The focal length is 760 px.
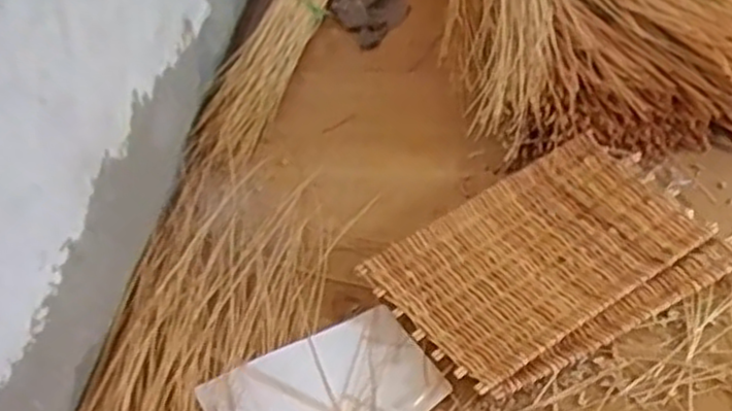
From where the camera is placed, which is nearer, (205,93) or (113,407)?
(113,407)

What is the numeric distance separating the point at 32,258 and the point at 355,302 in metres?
0.512

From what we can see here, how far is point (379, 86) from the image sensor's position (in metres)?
1.770

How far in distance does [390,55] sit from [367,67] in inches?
2.66

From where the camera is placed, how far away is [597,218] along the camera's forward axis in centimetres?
134.1

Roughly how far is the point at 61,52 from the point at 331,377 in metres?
0.616

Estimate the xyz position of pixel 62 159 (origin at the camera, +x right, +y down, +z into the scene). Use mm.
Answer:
(-432, -64, 1123)

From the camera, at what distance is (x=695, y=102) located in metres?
1.403

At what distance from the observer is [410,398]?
1141 mm

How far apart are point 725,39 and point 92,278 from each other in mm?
1141

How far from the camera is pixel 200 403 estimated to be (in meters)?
1.136

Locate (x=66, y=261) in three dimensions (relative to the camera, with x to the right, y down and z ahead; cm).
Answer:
(-43.5, 8.3, 113.2)

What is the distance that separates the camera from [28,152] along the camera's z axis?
41.00 inches

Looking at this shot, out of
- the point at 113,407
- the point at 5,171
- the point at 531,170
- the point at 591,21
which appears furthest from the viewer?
the point at 591,21

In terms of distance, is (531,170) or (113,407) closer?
(113,407)

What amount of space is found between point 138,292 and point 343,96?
26.66 inches

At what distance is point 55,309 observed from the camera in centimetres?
110.1

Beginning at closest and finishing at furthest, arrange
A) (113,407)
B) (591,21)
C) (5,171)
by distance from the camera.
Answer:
(5,171) < (113,407) < (591,21)

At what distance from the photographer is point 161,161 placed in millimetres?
1453

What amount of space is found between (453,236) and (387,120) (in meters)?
0.428

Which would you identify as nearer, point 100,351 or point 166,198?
point 100,351

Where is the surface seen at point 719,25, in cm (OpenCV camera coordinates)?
(66.1, -33.6, 141.1)

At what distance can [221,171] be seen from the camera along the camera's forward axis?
1.564 meters
